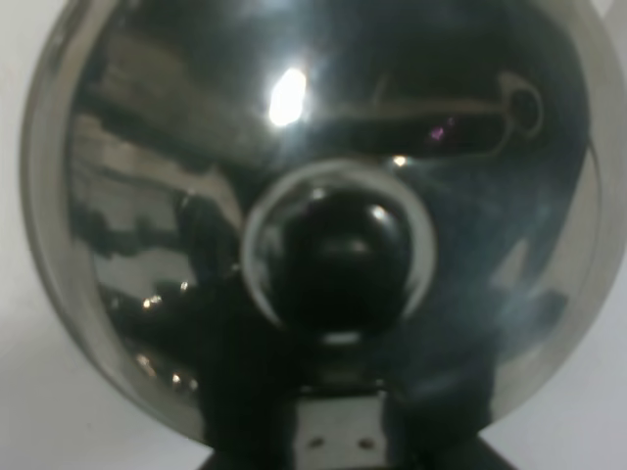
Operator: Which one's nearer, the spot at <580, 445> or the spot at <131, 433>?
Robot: Comparing the spot at <580, 445> with the spot at <131, 433>, the nearer to the camera is the spot at <131, 433>.
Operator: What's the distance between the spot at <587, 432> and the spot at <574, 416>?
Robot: The distance from the spot at <587, 432> to the spot at <574, 416> is 1.0 centimeters.
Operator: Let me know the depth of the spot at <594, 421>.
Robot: In this image, the depth of the spot at <594, 421> is roughly 31.2 centimeters.
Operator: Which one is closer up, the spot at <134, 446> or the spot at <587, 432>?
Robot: When the spot at <134, 446> and the spot at <587, 432> are compared by distance to the camera, the closer is the spot at <134, 446>.
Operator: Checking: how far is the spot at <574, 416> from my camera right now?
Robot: The camera's distance to the spot at <574, 416> comes out to 31.2 centimeters.
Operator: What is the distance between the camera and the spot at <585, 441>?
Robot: The spot at <585, 441> sits 31.2 centimeters from the camera.
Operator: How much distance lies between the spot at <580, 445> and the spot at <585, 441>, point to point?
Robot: The segment joining the spot at <580, 445> and the spot at <585, 441> has a length of 0.3 centimeters.
